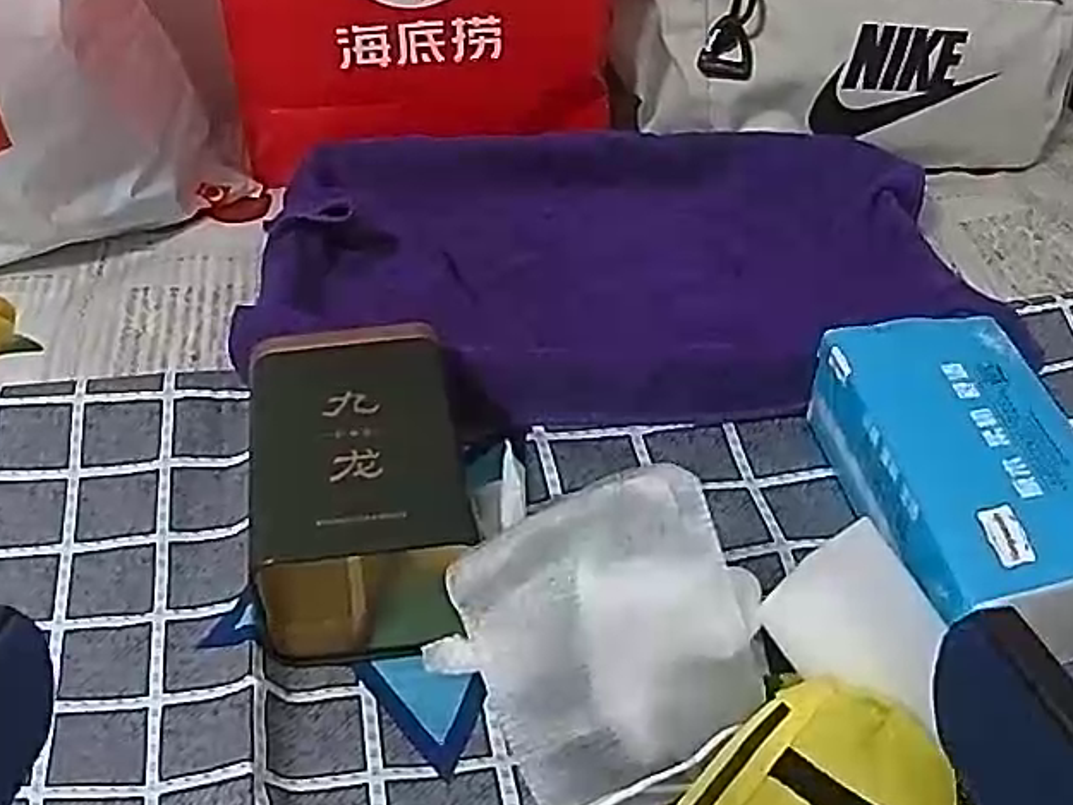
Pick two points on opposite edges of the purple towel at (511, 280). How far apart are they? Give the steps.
Actual size ≈ 34.3 cm
Edges: (261, 288), (946, 268)
Size in the image = √((946 − 261)² + (288 − 268)²) = 685 px
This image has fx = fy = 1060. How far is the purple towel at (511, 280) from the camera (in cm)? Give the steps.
Depth = focal length × actual size ÷ size in the image = 1060 × 34.3 ÷ 685 = 53.1 cm
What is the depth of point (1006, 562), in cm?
32.7
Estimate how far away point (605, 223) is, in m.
0.599
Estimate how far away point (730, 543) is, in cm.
41.2
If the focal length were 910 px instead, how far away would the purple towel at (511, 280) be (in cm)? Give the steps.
Depth = focal length × actual size ÷ size in the image = 910 × 34.3 ÷ 685 = 45.6 cm
